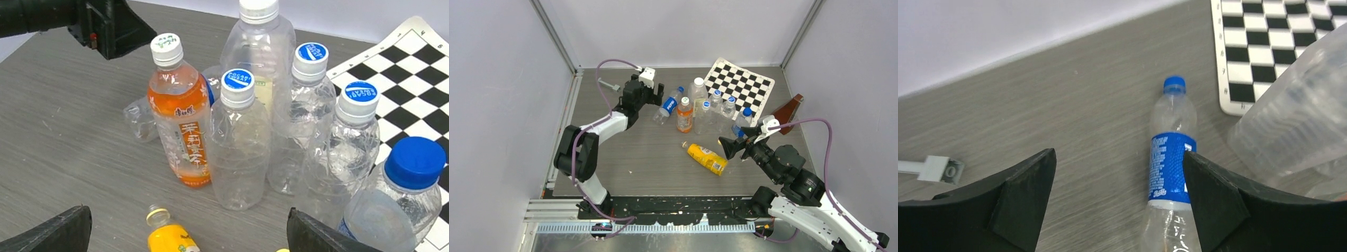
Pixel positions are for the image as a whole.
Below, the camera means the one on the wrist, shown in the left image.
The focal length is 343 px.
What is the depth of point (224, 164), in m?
0.376
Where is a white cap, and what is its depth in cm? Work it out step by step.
Pixel: (167, 50)
Edge pixels: (163, 34), (170, 66)
Apparent size = sqrt((170 - 163)**2 + (66 - 34)**2) = 33 px
Real size ~ 3.1 cm
Depth = focal length * real size / apparent size = 343 * 3.1 / 33 = 32.2 cm
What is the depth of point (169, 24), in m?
0.747
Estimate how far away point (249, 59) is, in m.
0.367
